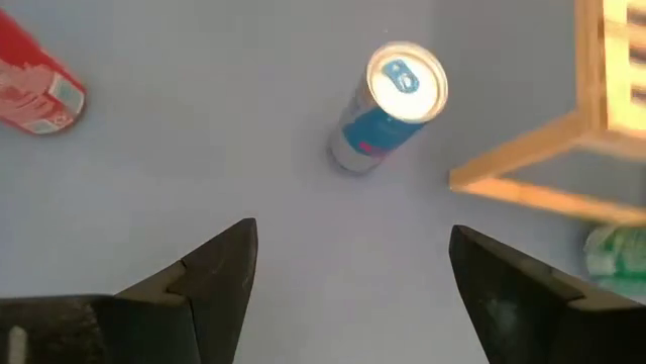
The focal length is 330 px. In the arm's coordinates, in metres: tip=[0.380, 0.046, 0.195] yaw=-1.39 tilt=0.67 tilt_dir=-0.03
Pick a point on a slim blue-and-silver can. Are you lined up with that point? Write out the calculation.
Slim blue-and-silver can: at (389, 106)
Spot straight below the gripper: (302, 265)
Gap right in the image ≈ 0.036 m
Gap up in the image ≈ 0.087 m
Image right, in the arm's axes = (cos(yaw), sin(yaw)) = (cos(-1.39), sin(-1.39)) = (0.180, -0.984)
Image up, in the arm's axes = (-sin(yaw), cos(yaw)) = (0.984, 0.180)
Move = gap right × image right + gap up × image up = 0.036 × (0.180, -0.984) + 0.087 × (0.984, 0.180) = (0.092, -0.020) m
Target = tip + move = (0.380, 0.046) + (0.092, -0.020) = (0.472, 0.026) m
Length of the move = √(0.092² + (-0.020)²) = 0.094 m
Lined up (within 0.02 m)? 0.094 ≥ 0.02, so no
